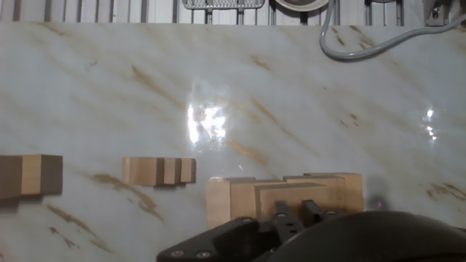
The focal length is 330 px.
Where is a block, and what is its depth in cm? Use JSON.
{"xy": [10, 162], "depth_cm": 37.9}
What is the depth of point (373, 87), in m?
0.46
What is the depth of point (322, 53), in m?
0.46
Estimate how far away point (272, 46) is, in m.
0.46
